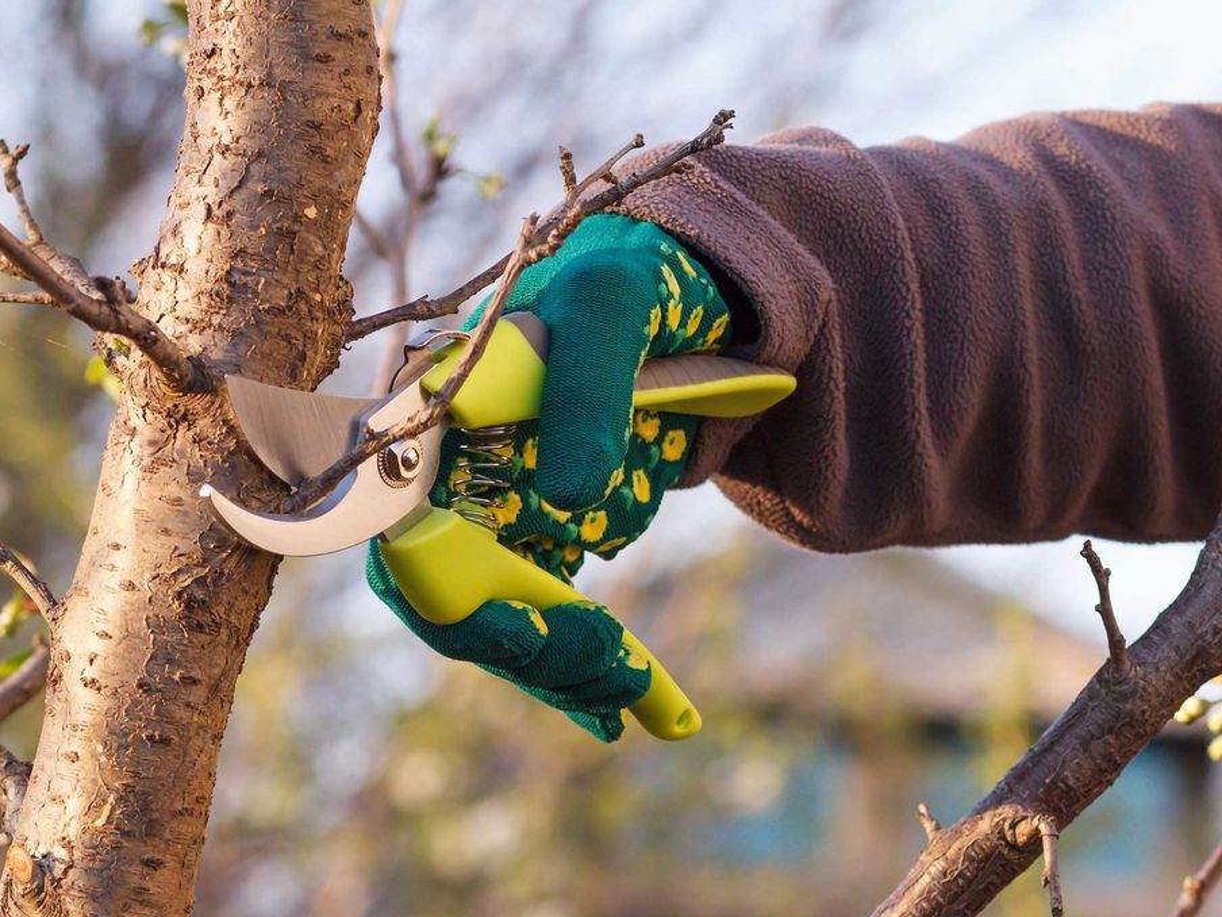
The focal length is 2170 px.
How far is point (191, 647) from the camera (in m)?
0.680
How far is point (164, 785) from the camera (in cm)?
68.2
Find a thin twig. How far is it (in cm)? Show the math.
Location: (510, 272)
Edge pixels: (298, 509), (725, 110)
Apparent size = sqrt((725 - 298)**2 + (509 - 110)**2) = 584 px
Actual size ~ 18.0 cm
Depth = focal length * actual size / apparent size = 2170 * 18.0 / 584 = 66.9 cm
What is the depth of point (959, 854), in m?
0.727
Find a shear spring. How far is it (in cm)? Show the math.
Location: (484, 472)
Edge pixels: (473, 522), (492, 425)
Apparent size = sqrt((492 - 473)**2 + (522 - 425)**2) = 99 px
Actual size ~ 3.4 cm
Depth = focal length * actual size / apparent size = 2170 * 3.4 / 99 = 74.5 cm
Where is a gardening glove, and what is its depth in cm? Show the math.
Location: (583, 463)
Edge pixels: (529, 691), (641, 222)
Apparent size = sqrt((641 - 529)**2 + (691 - 222)**2) = 482 px
Actual size ~ 16.5 cm
Depth = focal length * actual size / apparent size = 2170 * 16.5 / 482 = 74.3 cm
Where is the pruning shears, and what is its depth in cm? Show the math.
Location: (407, 475)
Edge pixels: (203, 487), (784, 396)
Apparent size = sqrt((784 - 203)**2 + (487 - 396)**2) = 588 px
Actual size ~ 19.3 cm
Depth = focal length * actual size / apparent size = 2170 * 19.3 / 588 = 71.2 cm
